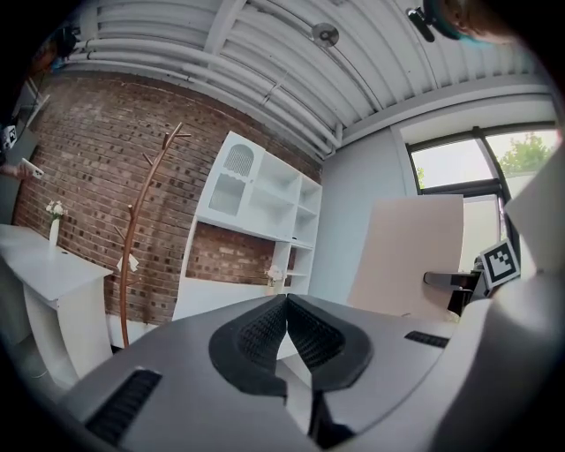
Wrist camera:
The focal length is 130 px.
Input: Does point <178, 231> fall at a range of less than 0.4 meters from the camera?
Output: No.
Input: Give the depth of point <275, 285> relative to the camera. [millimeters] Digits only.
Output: 1008
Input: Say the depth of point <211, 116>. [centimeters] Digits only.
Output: 100.3
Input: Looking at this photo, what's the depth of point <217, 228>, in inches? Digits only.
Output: 40.6
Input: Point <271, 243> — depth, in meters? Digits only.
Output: 1.319
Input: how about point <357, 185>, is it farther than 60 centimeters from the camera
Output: Yes.
